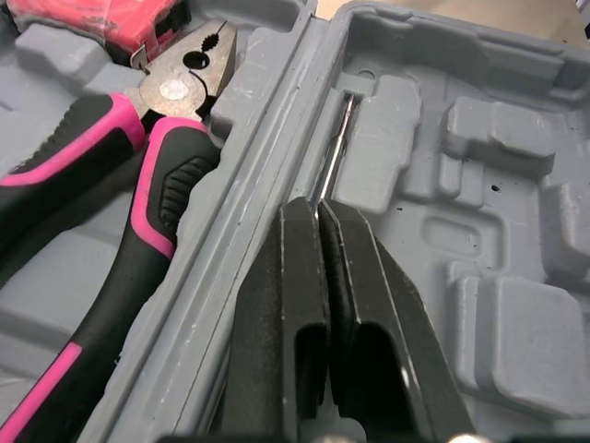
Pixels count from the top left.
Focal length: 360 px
what depth is pixel (328, 373) at
Round it. -> 7 cm
Is the thin metal rod @ (334, 153) or is pixel (365, 417) the farther one from the camera? -> the thin metal rod @ (334, 153)
Camera-to-pixel (179, 294) range? Round it. -> 8 cm
Tell me how far into the scene pixel (128, 353) sits, measured from the camera. Round it. -> 8 cm
Guess how far pixel (196, 79) is from the lens. Round it. -> 12 cm
From the camera, how far is pixel (454, 60)? Round it. -> 15 cm
Distance from camera to pixel (57, 343): does it exceed 5 cm? Reply YES or NO. -> YES
